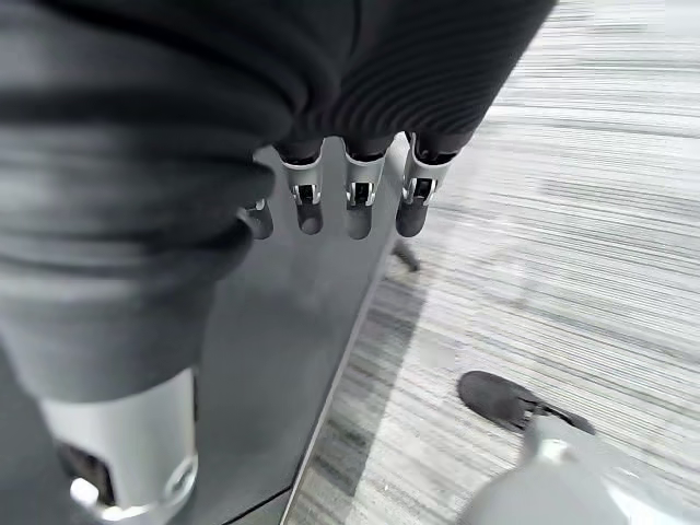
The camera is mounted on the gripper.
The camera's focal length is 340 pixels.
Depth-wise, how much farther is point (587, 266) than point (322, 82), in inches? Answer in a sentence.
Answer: It's 18.2 inches farther away.
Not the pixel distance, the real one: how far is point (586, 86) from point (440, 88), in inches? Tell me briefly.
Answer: Estimated: 28.5 inches.
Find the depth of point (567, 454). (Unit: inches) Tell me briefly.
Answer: 8.7 inches from the camera.
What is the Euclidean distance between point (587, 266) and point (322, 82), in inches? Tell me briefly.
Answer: Close to 23.8 inches.
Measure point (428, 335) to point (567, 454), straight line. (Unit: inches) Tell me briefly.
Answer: Just about 15.4 inches.
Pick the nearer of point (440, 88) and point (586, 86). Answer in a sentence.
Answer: Point (440, 88) is closer.
